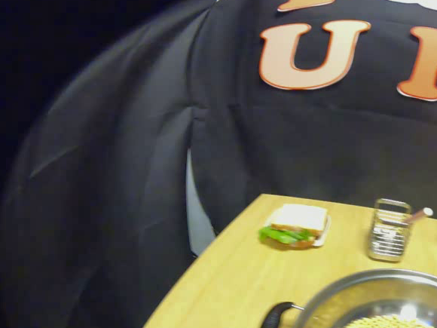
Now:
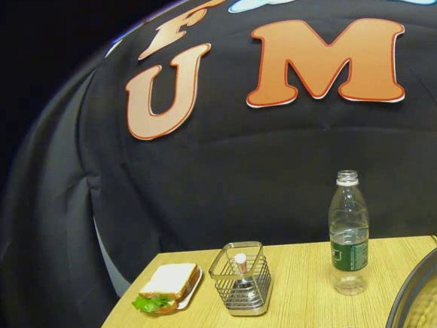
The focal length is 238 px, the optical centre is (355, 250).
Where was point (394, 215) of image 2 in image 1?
out of view
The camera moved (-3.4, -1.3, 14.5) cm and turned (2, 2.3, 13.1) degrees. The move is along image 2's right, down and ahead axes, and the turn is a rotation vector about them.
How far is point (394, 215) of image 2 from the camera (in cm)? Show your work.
Match in image 1: out of view, so can't triangulate
Estimated depth ~ 54.6 cm
